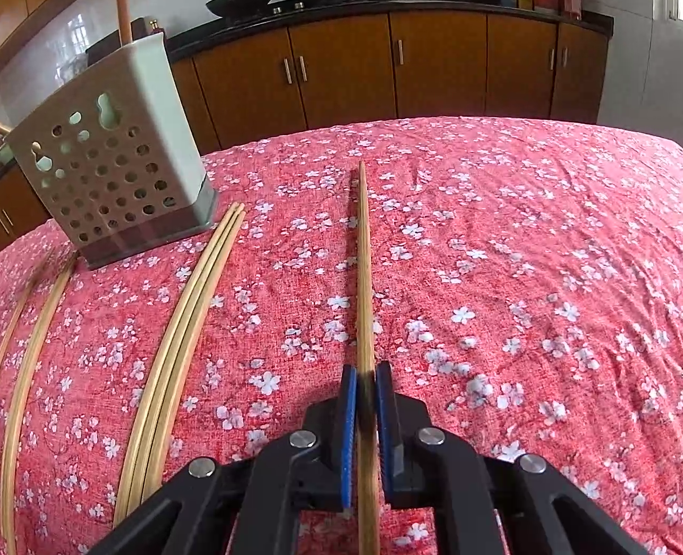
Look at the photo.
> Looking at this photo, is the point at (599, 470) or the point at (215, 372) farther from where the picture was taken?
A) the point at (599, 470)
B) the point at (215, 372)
B
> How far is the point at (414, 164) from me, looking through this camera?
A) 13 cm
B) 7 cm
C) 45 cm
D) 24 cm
D
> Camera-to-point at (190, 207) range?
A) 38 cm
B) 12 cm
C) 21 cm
C
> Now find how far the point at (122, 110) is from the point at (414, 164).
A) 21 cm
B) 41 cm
A
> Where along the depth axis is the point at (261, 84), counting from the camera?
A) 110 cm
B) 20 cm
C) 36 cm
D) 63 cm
A
